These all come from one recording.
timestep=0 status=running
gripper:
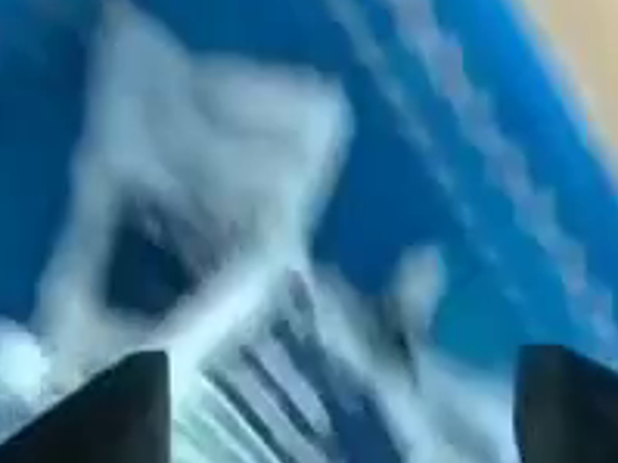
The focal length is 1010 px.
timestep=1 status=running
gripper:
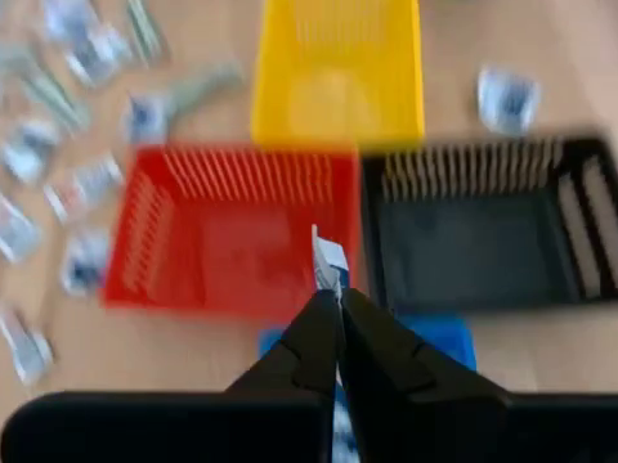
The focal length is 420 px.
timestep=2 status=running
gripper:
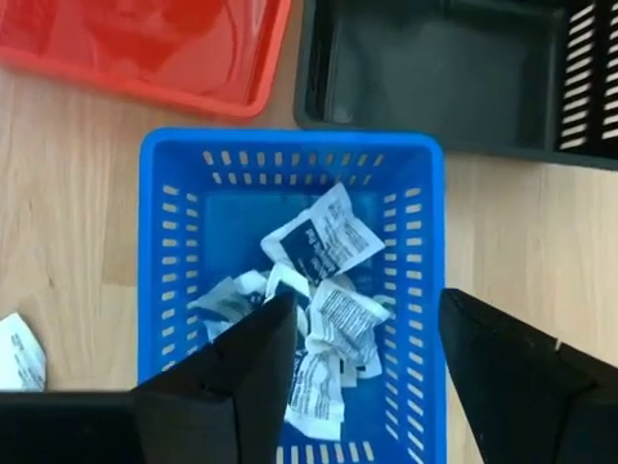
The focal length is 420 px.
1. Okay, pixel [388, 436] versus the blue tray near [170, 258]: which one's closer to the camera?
blue tray near [170, 258]
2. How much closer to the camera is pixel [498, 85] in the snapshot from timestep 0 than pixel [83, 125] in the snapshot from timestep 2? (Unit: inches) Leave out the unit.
4
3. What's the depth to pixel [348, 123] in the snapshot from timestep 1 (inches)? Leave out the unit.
13
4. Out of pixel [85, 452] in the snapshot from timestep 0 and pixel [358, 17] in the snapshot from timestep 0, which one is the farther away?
pixel [358, 17] in the snapshot from timestep 0
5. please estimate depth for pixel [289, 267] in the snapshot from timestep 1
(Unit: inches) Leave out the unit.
12
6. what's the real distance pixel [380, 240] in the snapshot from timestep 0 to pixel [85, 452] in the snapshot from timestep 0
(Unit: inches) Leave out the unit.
4
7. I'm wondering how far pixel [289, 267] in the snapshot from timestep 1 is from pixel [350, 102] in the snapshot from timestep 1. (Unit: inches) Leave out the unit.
6
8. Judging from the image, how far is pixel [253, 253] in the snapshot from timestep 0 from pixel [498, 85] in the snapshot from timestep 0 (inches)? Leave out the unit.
2
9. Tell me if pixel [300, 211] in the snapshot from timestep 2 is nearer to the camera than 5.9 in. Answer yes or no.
No
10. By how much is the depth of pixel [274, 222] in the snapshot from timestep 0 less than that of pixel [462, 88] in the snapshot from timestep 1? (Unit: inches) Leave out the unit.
8
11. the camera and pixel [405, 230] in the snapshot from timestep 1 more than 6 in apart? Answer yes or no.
Yes
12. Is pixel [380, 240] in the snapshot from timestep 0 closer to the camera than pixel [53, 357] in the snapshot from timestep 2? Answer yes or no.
Yes
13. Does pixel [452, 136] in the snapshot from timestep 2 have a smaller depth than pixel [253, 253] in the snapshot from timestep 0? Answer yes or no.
No
